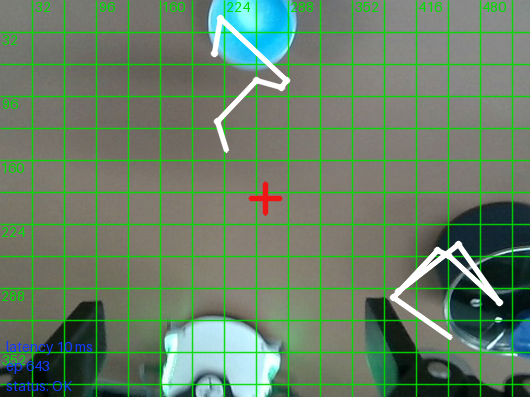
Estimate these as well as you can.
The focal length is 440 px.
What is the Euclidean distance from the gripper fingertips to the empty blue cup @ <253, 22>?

about 33.9 centimeters

